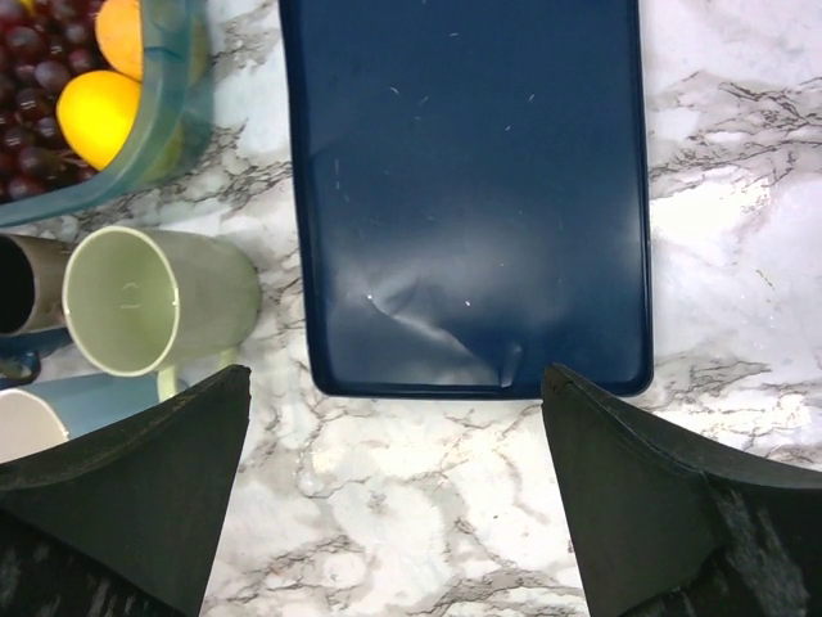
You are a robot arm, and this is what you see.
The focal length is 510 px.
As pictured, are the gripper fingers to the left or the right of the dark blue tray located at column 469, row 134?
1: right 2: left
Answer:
2
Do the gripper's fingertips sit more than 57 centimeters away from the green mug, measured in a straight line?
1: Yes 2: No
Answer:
2
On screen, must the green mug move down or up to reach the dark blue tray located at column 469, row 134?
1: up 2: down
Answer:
1
